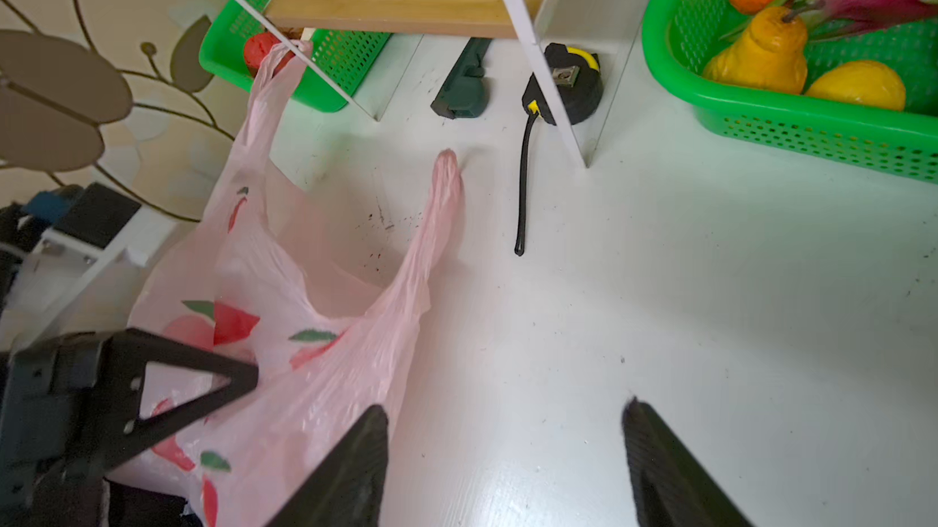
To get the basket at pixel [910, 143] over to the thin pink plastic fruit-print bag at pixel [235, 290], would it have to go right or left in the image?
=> left
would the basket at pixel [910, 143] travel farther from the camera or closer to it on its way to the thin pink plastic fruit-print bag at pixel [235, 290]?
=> farther
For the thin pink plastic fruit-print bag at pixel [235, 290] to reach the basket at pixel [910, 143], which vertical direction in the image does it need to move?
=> up
